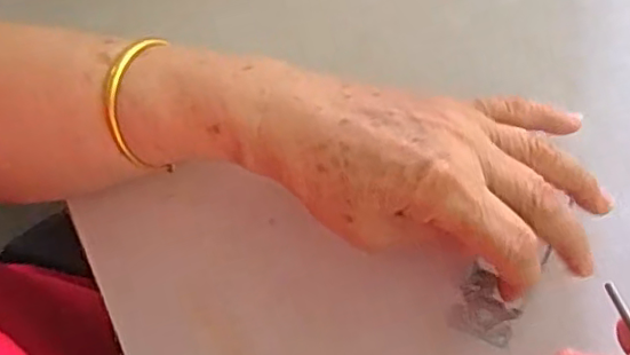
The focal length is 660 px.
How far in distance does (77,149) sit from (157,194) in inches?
2.17

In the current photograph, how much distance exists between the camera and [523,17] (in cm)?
37.0

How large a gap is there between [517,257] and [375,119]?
0.09 metres

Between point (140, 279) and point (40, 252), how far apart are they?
0.676 ft

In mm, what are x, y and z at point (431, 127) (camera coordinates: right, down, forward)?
(53, -22, 291)

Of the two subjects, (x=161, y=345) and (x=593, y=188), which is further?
(x=161, y=345)

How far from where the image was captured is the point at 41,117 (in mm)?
333

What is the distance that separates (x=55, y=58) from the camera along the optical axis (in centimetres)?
33.4

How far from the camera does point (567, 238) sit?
0.978ft

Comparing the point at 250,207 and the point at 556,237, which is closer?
the point at 556,237

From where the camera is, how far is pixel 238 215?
37.2 cm

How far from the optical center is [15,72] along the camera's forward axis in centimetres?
33.3

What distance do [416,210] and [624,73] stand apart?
0.17 meters

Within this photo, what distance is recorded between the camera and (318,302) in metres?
0.35

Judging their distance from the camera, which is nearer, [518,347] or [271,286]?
[518,347]

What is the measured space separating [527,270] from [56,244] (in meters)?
0.40

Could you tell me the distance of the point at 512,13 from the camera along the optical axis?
14.62 inches

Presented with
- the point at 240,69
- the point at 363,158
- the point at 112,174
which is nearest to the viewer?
the point at 363,158

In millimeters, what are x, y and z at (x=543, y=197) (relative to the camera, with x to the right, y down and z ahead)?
(104, 9, 292)

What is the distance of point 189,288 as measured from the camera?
37.3 centimetres

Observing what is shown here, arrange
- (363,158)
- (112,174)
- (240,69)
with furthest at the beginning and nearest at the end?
(112,174) → (240,69) → (363,158)

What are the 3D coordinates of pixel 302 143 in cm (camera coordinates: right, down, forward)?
(-0.5, -1.5, 29.7)

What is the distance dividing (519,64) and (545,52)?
1.8 centimetres
